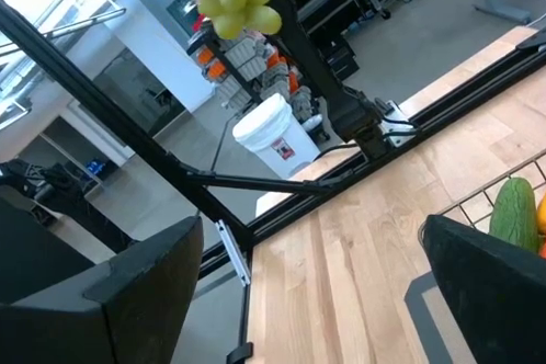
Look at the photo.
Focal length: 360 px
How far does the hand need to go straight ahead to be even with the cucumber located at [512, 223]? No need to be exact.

8in

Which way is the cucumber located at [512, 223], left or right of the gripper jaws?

right

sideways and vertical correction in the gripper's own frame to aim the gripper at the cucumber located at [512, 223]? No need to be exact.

right: 8in / down: 4in

